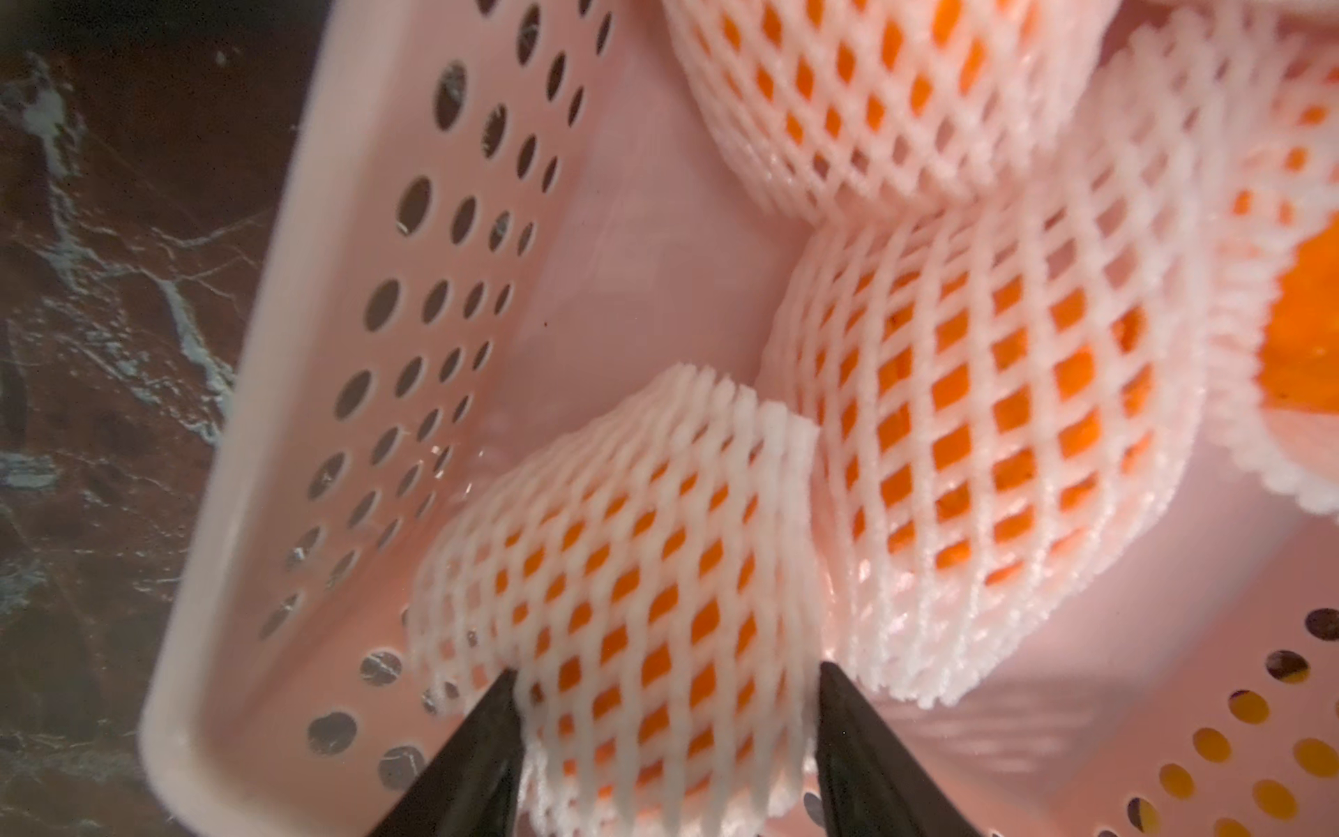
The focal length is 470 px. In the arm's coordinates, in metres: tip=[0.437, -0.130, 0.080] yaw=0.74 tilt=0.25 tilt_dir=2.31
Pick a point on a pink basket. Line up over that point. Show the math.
Pink basket: pixel (388, 361)
Going straight down, the gripper lands at: (668, 682)
Gap right in the picture ≈ -0.048 m
Gap up in the picture ≈ 0.062 m
Picture right, in the arm's axes = (cos(yaw), sin(yaw)) = (cos(0.74), sin(0.74)) = (0.738, 0.674)
Picture up, in the arm's axes = (-sin(yaw), cos(yaw)) = (-0.674, 0.738)
Move = gap right × picture right + gap up × picture up = -0.048 × (0.738, 0.674) + 0.062 × (-0.674, 0.738) = (-0.077, 0.013) m
Target = tip + move = (0.437, -0.130) + (-0.077, 0.013) = (0.360, -0.117) m
Distance to move = √((-0.077)² + 0.013²) = 0.078 m
Lined up before the move (within 0.02 m)? 0.078 ≥ 0.02, so no
